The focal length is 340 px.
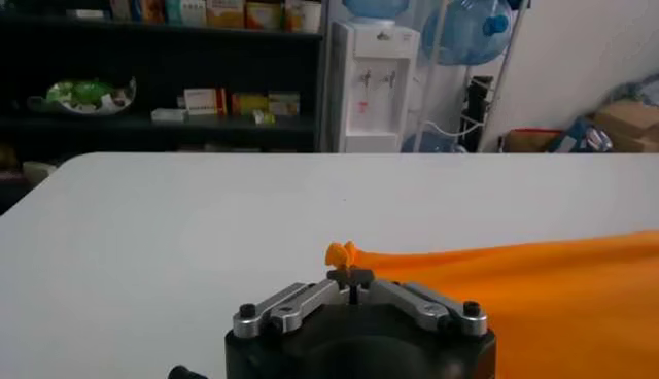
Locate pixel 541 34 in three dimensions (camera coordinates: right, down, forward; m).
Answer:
(1.094, -0.829, 1.741)

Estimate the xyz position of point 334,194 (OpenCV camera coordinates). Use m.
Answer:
(0.005, -0.001, 0.392)

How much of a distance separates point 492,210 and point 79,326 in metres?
0.39

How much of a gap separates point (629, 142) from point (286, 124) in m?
1.77

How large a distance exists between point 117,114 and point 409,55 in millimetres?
1238

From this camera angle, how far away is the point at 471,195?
1.347 ft

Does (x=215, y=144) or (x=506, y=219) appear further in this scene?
(x=215, y=144)

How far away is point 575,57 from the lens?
1.84m

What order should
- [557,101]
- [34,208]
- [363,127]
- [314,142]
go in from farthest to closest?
[557,101] > [314,142] > [363,127] > [34,208]

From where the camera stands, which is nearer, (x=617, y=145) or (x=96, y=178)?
(x=96, y=178)

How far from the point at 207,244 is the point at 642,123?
226.6 centimetres

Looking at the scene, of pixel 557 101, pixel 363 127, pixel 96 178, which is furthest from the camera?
pixel 557 101

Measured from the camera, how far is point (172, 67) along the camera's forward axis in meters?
1.51

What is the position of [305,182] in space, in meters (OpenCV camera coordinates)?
(-0.030, -0.015, 0.411)

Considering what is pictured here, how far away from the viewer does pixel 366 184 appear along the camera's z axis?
415 millimetres

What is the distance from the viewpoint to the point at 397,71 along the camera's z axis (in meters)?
1.36

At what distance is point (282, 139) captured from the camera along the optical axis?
1.77 m

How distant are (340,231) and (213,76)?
4.782 ft

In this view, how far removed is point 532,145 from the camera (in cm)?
200.4

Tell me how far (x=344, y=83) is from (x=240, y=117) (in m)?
0.51

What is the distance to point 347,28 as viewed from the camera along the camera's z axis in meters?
1.25

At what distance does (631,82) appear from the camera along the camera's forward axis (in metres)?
1.97

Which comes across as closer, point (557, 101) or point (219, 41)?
point (219, 41)
